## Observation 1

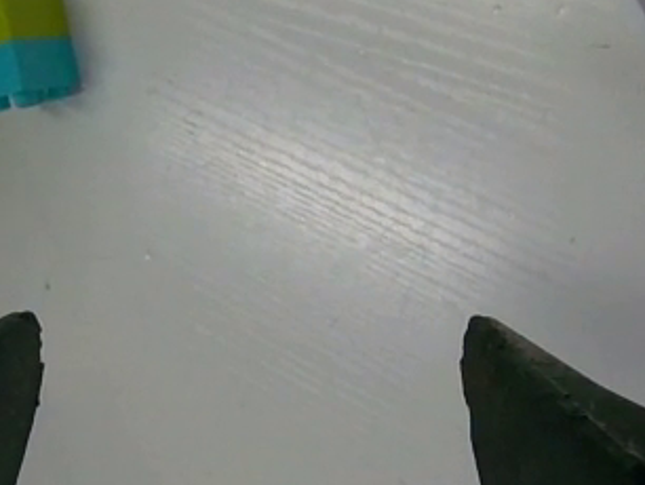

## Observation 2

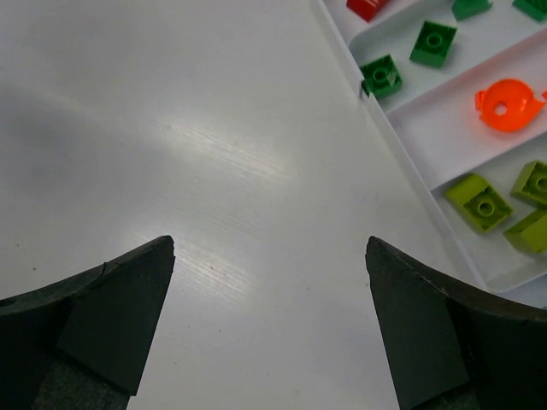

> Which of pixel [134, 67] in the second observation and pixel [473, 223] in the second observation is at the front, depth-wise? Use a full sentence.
In the comparison between pixel [134, 67] in the second observation and pixel [473, 223] in the second observation, the closer to the camera is pixel [473, 223] in the second observation.
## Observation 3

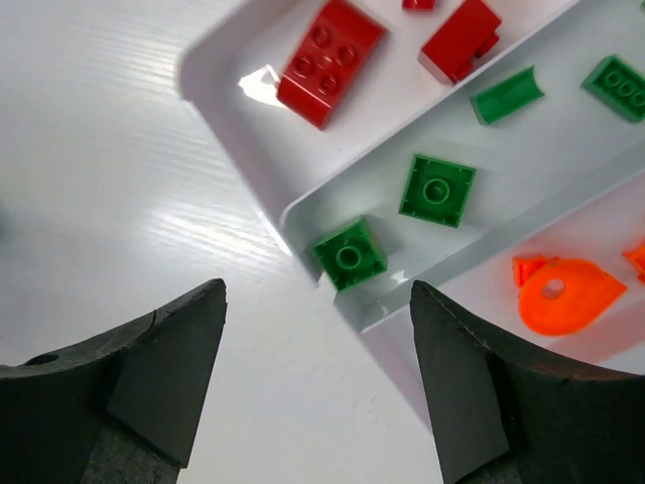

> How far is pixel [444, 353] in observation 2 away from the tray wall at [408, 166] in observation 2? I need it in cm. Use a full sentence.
In the real scene, pixel [444, 353] in observation 2 and the tray wall at [408, 166] in observation 2 are separated by 25.3 cm, point to point.
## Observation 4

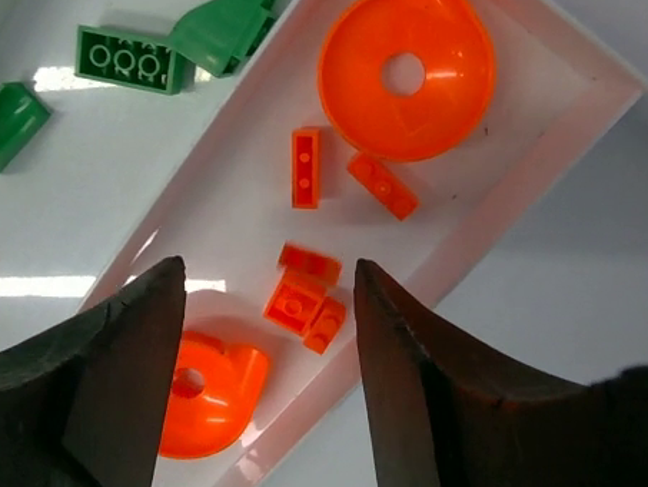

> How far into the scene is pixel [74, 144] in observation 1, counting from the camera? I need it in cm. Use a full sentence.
The picture puts pixel [74, 144] in observation 1 at a depth of 33.7 cm.
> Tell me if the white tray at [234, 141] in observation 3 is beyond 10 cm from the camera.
yes
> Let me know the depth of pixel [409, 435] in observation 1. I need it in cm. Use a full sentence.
Pixel [409, 435] in observation 1 appears at a camera distance of 29.7 cm.
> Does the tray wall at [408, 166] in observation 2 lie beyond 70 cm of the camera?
no
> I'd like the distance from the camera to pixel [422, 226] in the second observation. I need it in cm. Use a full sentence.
Looking through the camera, pixel [422, 226] in the second observation is about 32.5 cm away.
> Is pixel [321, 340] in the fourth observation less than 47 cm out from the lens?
yes
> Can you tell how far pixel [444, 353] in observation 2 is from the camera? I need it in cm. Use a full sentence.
The picture puts pixel [444, 353] in observation 2 at a depth of 7.8 cm.
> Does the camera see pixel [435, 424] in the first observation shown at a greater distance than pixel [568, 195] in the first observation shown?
yes
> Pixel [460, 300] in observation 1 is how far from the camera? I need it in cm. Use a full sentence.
The distance between the lens and pixel [460, 300] in observation 1 is 27.5 cm.
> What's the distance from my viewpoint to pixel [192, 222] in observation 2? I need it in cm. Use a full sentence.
Seen from the camera, pixel [192, 222] in observation 2 lies at a depth of 37.1 cm.
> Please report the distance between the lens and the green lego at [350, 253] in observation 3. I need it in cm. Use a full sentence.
Measured from the camera, the green lego at [350, 253] in observation 3 is 22.4 cm away.
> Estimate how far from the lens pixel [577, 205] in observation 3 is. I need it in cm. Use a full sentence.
The camera is separated from pixel [577, 205] in observation 3 by 19.1 cm.
